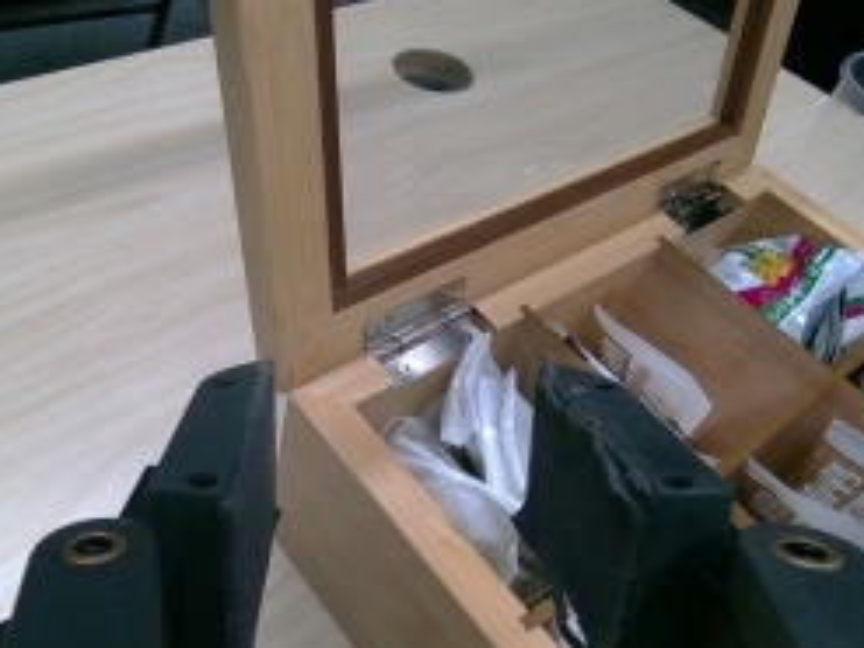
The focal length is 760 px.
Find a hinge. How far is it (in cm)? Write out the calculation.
Position in the image: (418, 338)
Edges: (409, 301), (439, 365)
Apparent size = √((439 − 409)² + (365 − 301)²) = 71 px
Actual size ≈ 2.0 cm
Depth = focal length × actual size / apparent size = 760 × 2.0 / 71 = 21.4 cm
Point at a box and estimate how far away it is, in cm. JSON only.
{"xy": [372, 271], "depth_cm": 20.4}
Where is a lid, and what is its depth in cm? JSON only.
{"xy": [449, 187], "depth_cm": 21.5}
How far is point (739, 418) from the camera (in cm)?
24.9
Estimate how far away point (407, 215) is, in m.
0.209
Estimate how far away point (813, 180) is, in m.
0.357
